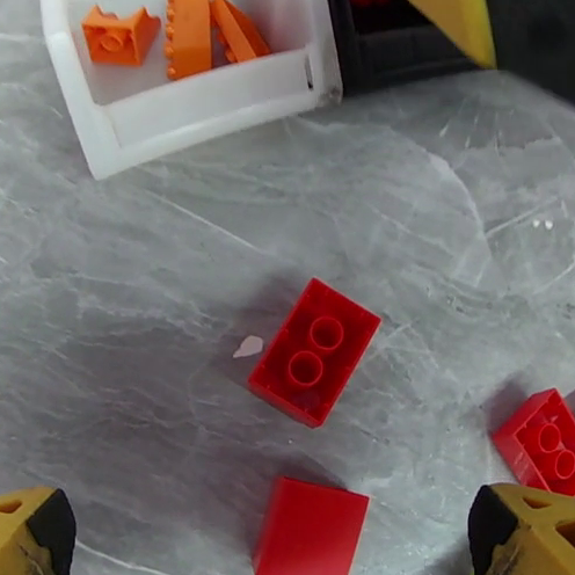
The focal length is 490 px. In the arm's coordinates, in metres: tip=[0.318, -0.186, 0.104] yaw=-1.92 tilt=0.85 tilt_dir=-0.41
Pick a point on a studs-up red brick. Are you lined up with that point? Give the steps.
Studs-up red brick: at (314, 350)
Where the gripper would land, going straight down: (259, 489)
Gap right in the image ~ 0.020 m
Gap up in the image ~ 0.054 m
Image right, in the arm's axes = (cos(yaw), sin(yaw)) = (cos(-1.92), sin(-1.92)) = (-0.342, -0.940)
Image up, in the arm's axes = (-sin(yaw), cos(yaw)) = (0.940, -0.342)
Move = gap right * image right + gap up * image up = 0.020 * (-0.342, -0.940) + 0.054 * (0.940, -0.342) = (0.044, -0.037) m
New position = tip + move = (0.318, -0.186) + (0.044, -0.037) = (0.362, -0.223) m
Distance to move = sqrt(0.044**2 + (-0.037)**2) = 0.057 m
Lined up (within 0.02 m)? 0.057 >= 0.02, so no
